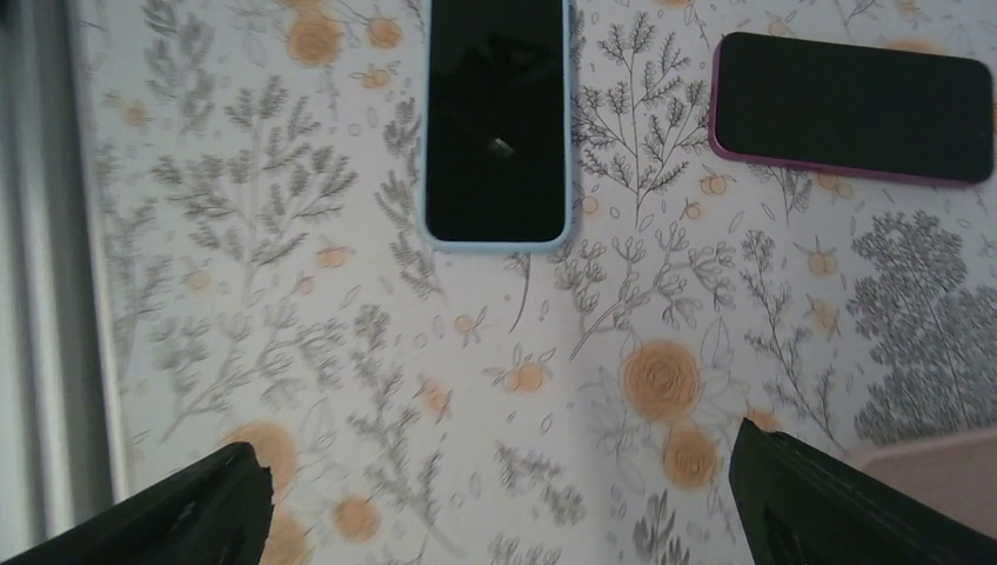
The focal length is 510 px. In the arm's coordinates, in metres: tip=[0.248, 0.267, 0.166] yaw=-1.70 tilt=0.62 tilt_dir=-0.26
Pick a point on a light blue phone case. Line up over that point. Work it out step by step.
Light blue phone case: at (448, 246)
Where the gripper would land: (489, 408)
Offset right in the picture ~ -0.020 m
Offset up in the picture ~ 0.080 m
Picture right, in the arm's axes = (cos(yaw), sin(yaw)) = (cos(-1.70), sin(-1.70)) = (-0.129, -0.992)
Picture up, in the arm's axes = (-sin(yaw), cos(yaw)) = (0.992, -0.129)
Move = offset right * picture right + offset up * picture up = -0.020 * (-0.129, -0.992) + 0.080 * (0.992, -0.129) = (0.082, 0.010) m
Target = tip + move = (0.248, 0.267) + (0.082, 0.010) = (0.330, 0.277) m
Distance to move = sqrt(0.082**2 + 0.010**2) = 0.083 m
Already lined up (within 0.02 m)? 0.083 >= 0.02, so no
